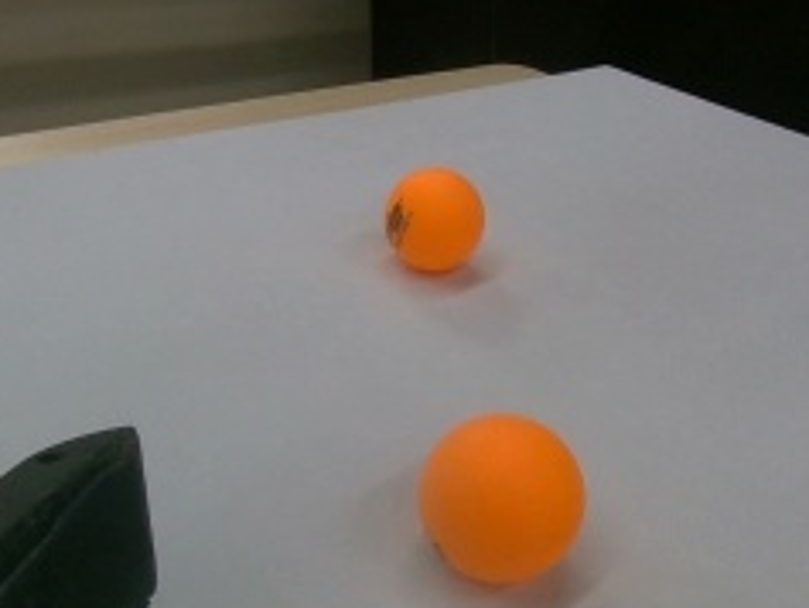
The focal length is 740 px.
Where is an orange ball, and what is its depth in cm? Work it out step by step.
Pixel: (503, 490)
Opposite edges: (503, 415), (503, 582)
Size in the image = 582 − 415 = 167 px
Physical size ≈ 3.8 cm
Distance = focal length × physical size / size in the image = 740 × 3.8 / 167 = 16.8 cm
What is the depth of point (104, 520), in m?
0.072
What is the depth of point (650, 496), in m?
0.214
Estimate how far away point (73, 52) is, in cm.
134.5
